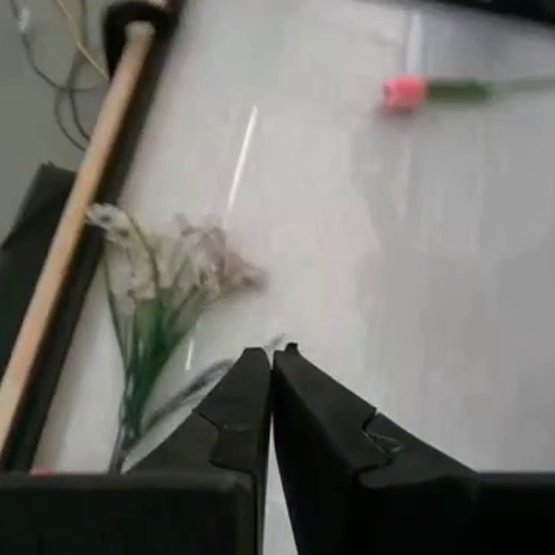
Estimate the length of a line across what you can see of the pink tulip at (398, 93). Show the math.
True size ≈ 4.2 cm
Edges: (384, 93), (426, 93)
Size in pixels = 426 - 384 = 42 px
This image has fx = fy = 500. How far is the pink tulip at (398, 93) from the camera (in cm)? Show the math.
Distance = focal length · true size / size in pixels = 500 · 4.2 / 42 = 50.0 cm
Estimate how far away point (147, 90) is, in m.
0.49
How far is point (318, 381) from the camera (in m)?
0.09
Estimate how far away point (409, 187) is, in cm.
47.9
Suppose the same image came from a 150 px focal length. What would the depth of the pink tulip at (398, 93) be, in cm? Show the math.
Distance = focal length · true size / size in pixels = 150 · 4.2 / 42 = 15.0 cm
